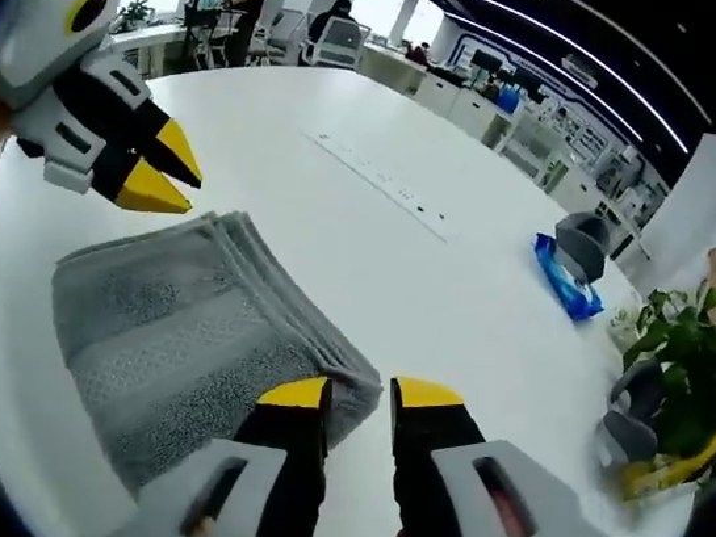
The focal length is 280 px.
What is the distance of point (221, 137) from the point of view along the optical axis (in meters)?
0.327

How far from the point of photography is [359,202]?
0.323 m

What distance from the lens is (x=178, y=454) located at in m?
0.094

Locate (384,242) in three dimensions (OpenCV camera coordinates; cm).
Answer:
(2.8, -2.8, 29.3)

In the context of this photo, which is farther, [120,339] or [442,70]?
[442,70]

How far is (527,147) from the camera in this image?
1.947m

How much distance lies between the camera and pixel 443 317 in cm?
25.3

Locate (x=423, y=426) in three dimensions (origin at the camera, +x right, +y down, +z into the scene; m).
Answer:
(0.020, 0.047, 0.071)

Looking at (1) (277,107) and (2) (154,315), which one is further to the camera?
(1) (277,107)

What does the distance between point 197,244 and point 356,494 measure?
0.195m

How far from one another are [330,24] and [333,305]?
9.015 feet

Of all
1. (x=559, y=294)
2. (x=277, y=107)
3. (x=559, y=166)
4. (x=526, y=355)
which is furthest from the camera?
(x=559, y=166)

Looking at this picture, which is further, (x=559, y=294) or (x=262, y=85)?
(x=262, y=85)

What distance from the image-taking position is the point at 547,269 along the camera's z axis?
376mm

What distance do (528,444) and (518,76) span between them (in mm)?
6266

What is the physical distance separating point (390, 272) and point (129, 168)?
0.760ft

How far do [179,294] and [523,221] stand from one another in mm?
559

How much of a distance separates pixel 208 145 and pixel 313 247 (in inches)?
8.78

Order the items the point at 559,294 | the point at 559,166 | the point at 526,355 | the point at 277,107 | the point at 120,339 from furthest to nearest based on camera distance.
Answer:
the point at 559,166
the point at 277,107
the point at 559,294
the point at 526,355
the point at 120,339

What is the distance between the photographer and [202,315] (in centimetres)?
13.9

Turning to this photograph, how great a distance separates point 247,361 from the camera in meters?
0.135

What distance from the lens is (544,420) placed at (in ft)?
0.676

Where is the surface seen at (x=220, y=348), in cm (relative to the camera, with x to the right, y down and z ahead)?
(-7.5, 4.4, 13.4)
